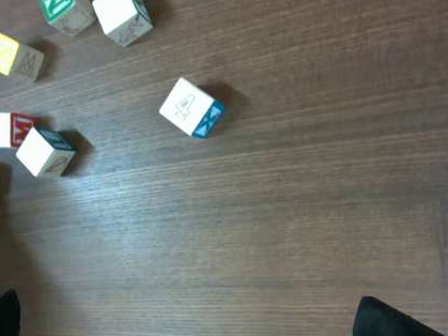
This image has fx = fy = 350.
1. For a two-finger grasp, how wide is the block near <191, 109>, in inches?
roughly 1.5 in
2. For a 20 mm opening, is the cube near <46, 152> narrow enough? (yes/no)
No
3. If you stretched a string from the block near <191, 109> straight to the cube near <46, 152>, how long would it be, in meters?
0.129 m or so.
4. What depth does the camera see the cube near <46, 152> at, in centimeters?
Its depth is about 28.4 cm.
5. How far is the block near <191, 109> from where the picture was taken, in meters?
About 0.240 m.
